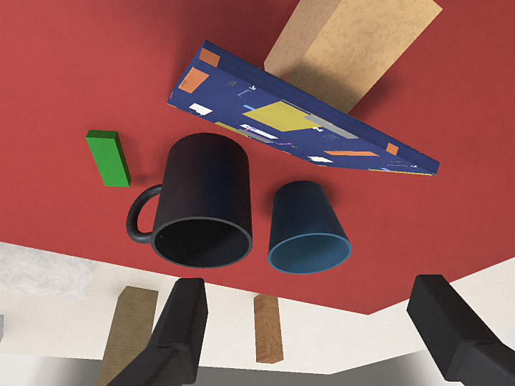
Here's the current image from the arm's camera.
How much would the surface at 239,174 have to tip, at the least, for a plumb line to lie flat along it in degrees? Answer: 0°
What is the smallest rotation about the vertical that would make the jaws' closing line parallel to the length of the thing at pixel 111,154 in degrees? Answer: 82°
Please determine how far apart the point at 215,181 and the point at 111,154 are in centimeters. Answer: 11.4 cm
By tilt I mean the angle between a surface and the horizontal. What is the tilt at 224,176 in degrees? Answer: 90°
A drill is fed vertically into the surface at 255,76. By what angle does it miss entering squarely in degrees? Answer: 45°
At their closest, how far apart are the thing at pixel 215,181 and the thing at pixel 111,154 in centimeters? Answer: 2.3 cm
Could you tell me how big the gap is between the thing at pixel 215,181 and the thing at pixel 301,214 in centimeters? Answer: 3.3 cm
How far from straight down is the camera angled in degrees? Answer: 50°
